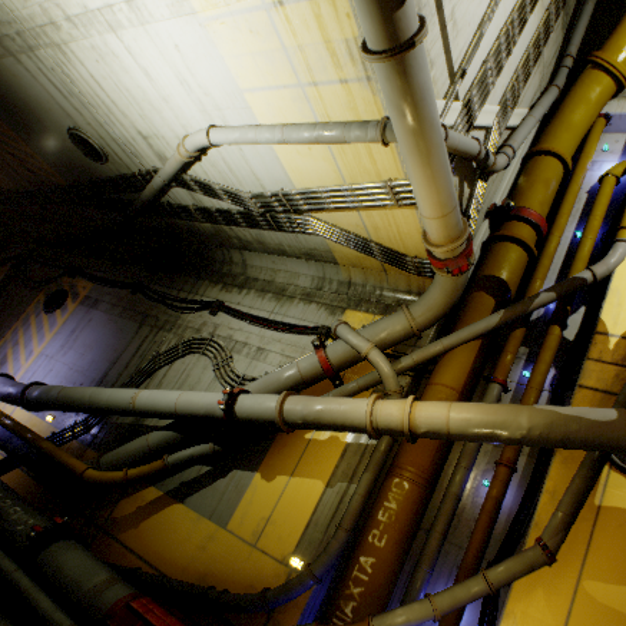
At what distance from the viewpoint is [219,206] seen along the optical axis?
968 cm

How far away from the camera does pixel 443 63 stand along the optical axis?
20.2ft

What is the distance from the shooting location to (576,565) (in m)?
4.94

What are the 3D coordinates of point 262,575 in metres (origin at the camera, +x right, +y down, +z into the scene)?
(-0.74, 3.95, 6.54)

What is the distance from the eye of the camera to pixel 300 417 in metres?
6.52

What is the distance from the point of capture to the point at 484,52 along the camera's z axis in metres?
7.11

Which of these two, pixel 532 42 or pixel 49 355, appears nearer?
pixel 532 42

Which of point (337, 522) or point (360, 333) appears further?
point (360, 333)

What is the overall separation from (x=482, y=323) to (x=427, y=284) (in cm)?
141

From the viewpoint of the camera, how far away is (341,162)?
6808 mm

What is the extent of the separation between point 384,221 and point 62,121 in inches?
273

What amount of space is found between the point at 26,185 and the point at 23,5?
775 cm

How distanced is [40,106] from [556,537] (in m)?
11.6

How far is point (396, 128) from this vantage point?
5.11 meters

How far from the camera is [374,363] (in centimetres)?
702

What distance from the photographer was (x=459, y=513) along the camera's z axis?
247 inches

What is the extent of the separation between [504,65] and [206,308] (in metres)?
7.36

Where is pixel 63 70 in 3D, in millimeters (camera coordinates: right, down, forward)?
(-4041, -3899, 8527)

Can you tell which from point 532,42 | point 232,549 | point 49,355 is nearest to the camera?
point 232,549

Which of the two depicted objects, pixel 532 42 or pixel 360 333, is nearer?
pixel 360 333

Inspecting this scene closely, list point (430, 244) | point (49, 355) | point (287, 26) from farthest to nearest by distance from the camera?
point (49, 355) > point (430, 244) > point (287, 26)

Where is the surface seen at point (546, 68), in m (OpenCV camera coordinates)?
(4.85, -4.97, 9.68)

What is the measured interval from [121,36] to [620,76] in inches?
336
